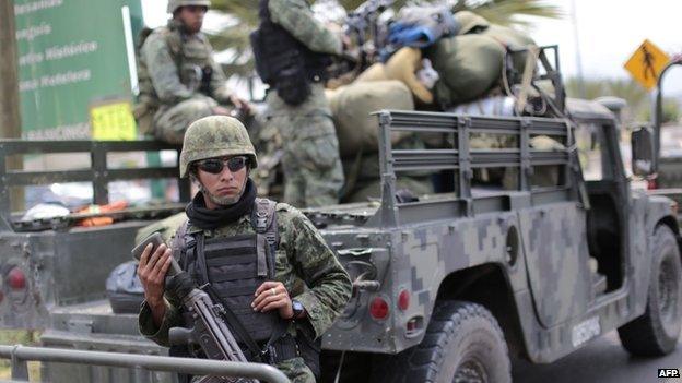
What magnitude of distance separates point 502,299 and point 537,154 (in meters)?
1.08

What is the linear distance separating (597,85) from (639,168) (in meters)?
43.2

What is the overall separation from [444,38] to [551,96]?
2.65ft

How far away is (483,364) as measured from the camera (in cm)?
405

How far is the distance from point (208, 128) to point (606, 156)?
4045 mm

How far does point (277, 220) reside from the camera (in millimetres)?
2803

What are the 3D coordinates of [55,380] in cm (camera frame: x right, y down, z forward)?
(-109, 72, 334)

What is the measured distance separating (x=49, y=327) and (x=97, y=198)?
106 cm

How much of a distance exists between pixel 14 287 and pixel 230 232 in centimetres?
214

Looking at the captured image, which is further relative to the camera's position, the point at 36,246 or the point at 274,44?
the point at 274,44

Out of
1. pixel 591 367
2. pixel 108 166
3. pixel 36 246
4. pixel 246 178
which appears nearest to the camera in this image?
pixel 246 178

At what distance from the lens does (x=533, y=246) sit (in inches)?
182

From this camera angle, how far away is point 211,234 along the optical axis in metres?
2.76

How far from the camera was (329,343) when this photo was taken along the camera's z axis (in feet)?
11.7

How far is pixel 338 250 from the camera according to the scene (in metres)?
3.63

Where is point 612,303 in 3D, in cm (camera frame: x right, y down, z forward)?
(169, 70, 546)

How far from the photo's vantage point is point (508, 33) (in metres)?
6.04

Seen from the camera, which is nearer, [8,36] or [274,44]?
[274,44]

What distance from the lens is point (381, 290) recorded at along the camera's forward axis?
349 centimetres

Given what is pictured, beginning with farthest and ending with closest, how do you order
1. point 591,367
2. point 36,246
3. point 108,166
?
point 591,367 > point 108,166 > point 36,246

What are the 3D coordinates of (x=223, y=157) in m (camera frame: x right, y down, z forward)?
(-0.36, -0.10, 2.70)

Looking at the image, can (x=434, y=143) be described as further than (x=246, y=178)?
Yes

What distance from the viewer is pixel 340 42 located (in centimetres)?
561
